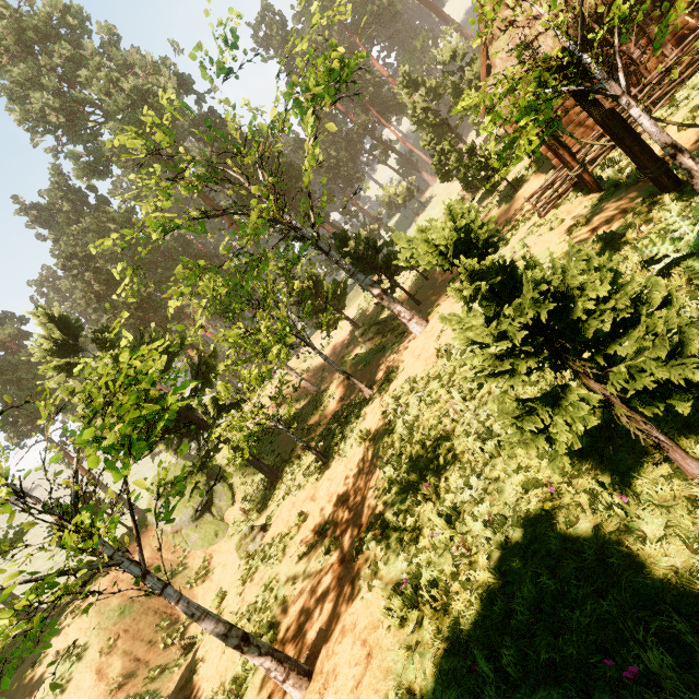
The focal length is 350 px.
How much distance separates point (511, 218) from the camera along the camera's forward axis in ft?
55.0

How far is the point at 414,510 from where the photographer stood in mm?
7020

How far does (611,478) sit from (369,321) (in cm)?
2576

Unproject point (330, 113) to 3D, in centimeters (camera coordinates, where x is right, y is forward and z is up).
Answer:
(-326, 5966, 4036)

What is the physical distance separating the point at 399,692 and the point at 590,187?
1282 cm

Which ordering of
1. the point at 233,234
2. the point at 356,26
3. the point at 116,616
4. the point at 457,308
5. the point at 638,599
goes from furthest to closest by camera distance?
1. the point at 356,26
2. the point at 116,616
3. the point at 457,308
4. the point at 233,234
5. the point at 638,599

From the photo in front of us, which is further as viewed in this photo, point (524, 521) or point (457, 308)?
point (457, 308)

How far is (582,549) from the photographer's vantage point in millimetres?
3758

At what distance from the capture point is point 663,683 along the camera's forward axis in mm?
2494

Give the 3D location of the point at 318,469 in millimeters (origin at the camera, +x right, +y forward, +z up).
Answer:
(-1273, 14297, -4892)

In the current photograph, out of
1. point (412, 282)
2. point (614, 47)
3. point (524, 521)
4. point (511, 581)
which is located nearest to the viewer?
point (511, 581)

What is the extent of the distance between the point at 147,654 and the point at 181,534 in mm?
6401

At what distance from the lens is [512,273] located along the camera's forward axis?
133 inches

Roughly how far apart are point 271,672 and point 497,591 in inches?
160

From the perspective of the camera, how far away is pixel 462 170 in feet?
73.0

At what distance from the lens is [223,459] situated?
78.5ft

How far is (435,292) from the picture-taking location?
19.4 m

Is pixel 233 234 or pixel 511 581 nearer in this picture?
pixel 511 581

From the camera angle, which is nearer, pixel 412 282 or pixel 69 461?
pixel 412 282

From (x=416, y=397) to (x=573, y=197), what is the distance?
8739 millimetres

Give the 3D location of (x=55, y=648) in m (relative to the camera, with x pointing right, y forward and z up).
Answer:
(-11.90, 14.12, -12.07)

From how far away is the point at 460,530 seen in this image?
5473 mm

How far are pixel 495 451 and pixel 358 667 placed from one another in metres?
3.80
